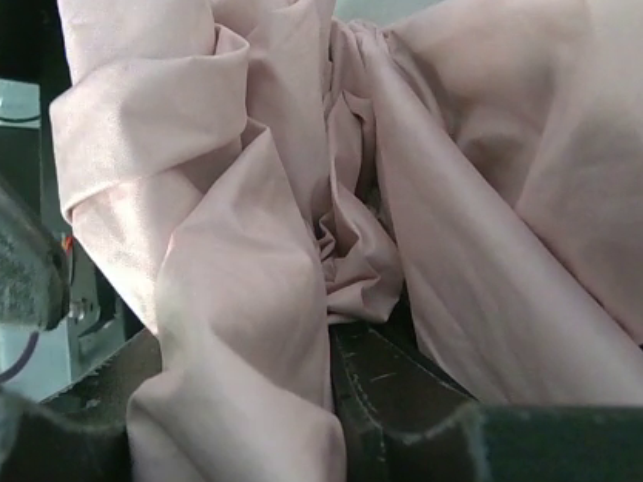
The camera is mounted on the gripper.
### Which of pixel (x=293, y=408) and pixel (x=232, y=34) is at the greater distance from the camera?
Pixel (x=232, y=34).

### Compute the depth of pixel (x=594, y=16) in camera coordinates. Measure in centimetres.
About 10.1 cm.

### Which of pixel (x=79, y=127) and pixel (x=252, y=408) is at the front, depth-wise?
Pixel (x=252, y=408).

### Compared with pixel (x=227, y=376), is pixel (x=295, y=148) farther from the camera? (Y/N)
Y.

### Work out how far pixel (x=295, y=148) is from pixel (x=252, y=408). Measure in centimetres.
About 5.0 cm.

